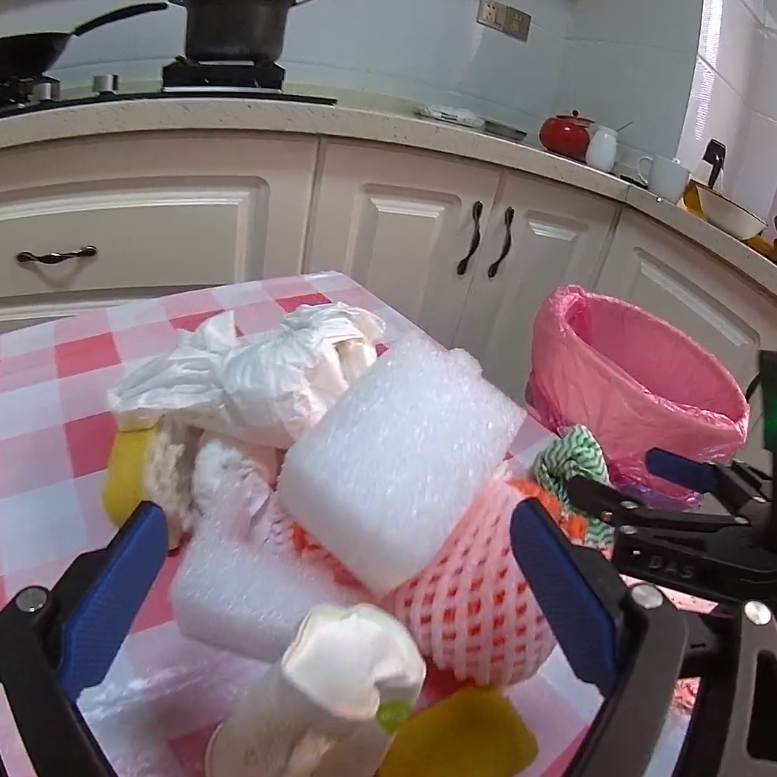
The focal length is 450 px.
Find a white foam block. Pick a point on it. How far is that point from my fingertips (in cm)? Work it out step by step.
Where the fingertips would meet: pixel (339, 500), depth ~ 13.1 cm
White foam block: pixel (388, 471), depth ~ 12.1 cm
Ahead = object depth - fingertip depth = 12.1 - 13.1 = -1.0 cm
Right of the fingertips ~ 1.3 cm
Down from the fingertips ~ -1.1 cm
Total distance = sqrt(ahead**2 + right**2 + down**2) = sqrt((-1.0)**2 + 1.3**2 + (-1.1)**2) = 2.0 cm
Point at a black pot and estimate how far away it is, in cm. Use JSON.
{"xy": [235, 19], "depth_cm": 55.6}
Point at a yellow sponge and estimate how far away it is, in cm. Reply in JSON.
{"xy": [457, 750], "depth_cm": 12.7}
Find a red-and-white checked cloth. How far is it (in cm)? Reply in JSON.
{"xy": [9, 432], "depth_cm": 25.7}
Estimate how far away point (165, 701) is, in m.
0.151
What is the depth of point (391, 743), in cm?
11.8
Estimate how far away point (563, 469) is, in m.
0.270
